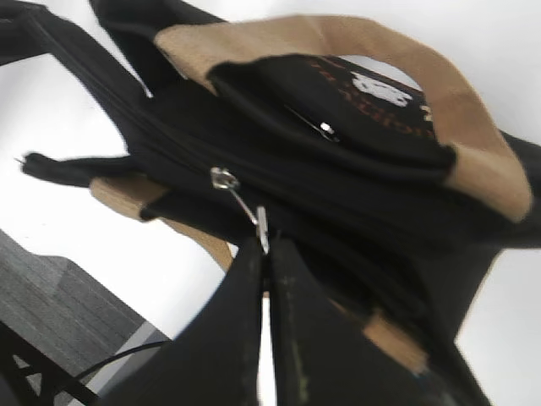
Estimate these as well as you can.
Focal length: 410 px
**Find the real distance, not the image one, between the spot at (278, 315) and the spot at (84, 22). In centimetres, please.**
41.2 cm

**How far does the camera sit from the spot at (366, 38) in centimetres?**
28.5 cm

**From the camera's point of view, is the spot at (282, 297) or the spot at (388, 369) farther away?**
the spot at (282, 297)

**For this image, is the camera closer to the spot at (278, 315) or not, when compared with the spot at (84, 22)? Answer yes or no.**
yes

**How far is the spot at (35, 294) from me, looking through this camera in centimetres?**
146.8 cm

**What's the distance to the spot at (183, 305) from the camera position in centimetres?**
38.7 cm

